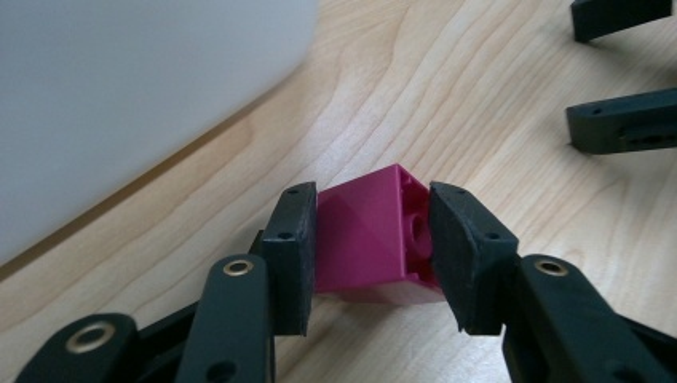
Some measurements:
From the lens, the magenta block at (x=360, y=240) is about 0.08 m away.
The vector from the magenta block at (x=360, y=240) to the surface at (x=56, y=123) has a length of 0.07 m.
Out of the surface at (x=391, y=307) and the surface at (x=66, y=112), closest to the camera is the surface at (x=66, y=112).
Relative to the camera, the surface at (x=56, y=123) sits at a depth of 0.08 m.
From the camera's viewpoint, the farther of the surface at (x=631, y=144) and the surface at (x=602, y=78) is the surface at (x=602, y=78).
